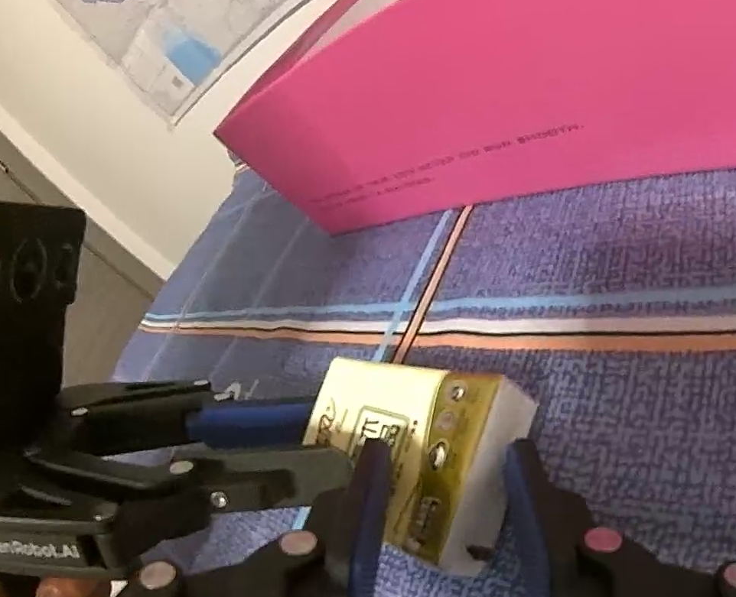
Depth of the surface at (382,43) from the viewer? 0.162 m
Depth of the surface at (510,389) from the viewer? 0.116 m
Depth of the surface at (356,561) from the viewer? 0.072 m
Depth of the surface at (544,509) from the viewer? 0.081 m
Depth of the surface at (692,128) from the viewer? 0.129 m
